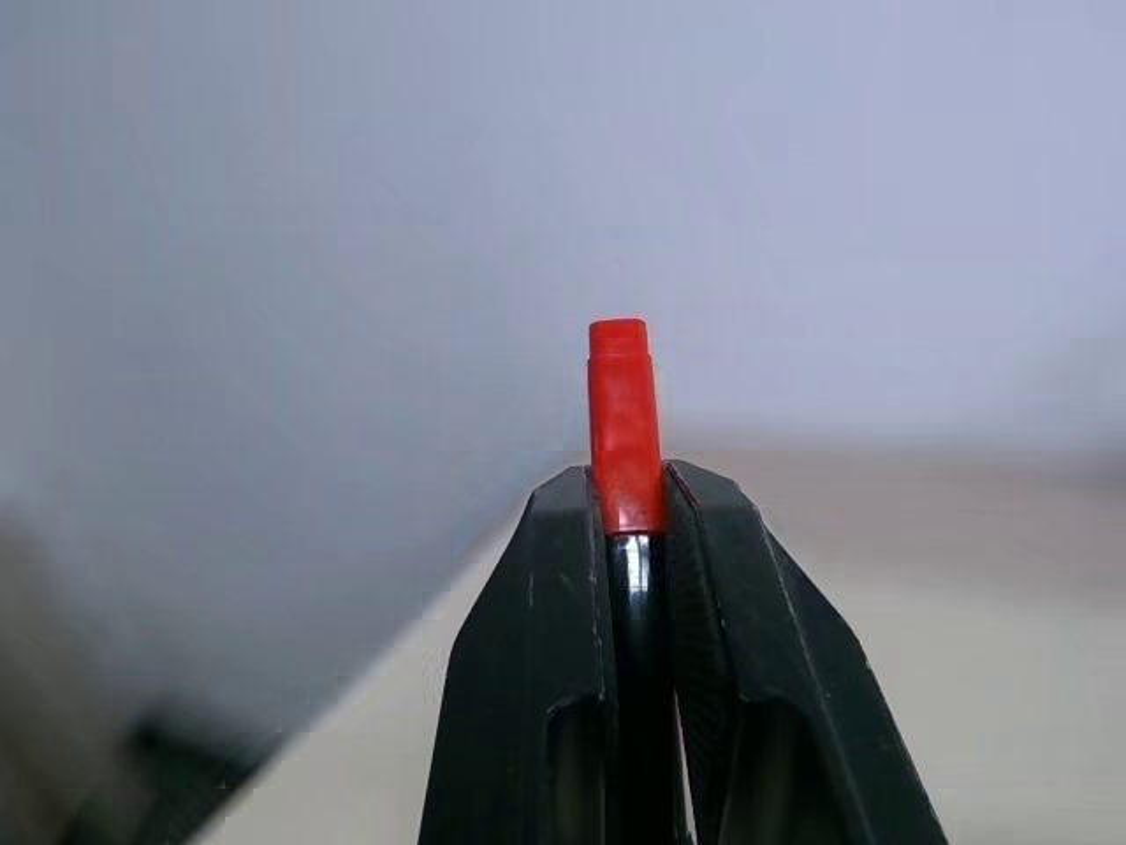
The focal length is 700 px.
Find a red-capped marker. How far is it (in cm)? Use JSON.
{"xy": [616, 425], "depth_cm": 10.1}
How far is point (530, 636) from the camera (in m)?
0.064
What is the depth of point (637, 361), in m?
0.107
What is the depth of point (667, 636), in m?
0.082
